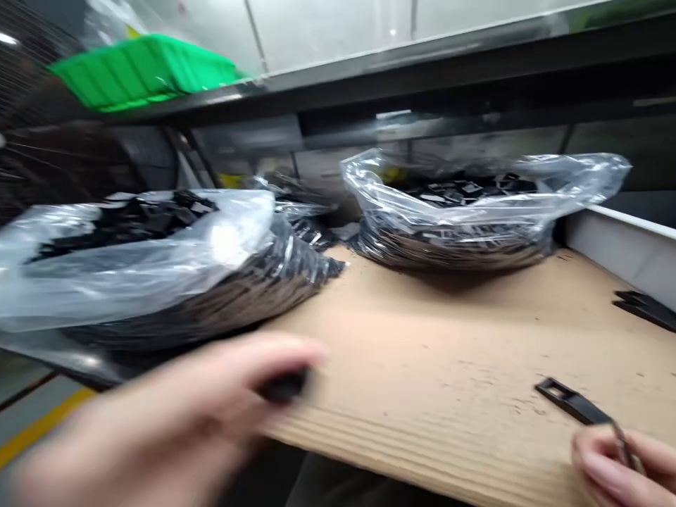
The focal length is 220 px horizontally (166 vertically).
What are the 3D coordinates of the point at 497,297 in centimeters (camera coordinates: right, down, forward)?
(22.2, 8.2, 31.0)

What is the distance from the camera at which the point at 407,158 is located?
1.522 ft

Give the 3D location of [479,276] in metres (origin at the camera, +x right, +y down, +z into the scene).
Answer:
(0.232, 0.051, 0.365)

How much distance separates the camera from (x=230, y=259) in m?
0.179

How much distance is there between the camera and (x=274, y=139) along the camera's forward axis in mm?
572

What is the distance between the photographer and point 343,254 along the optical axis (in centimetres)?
48.5

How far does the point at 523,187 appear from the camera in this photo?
337 millimetres

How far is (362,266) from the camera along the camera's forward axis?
43.0 cm

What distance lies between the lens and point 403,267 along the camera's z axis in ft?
1.344

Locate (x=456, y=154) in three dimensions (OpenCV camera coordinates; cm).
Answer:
(23.3, -25.9, 43.7)

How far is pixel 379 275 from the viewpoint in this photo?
39.4cm

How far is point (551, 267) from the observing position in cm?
36.9
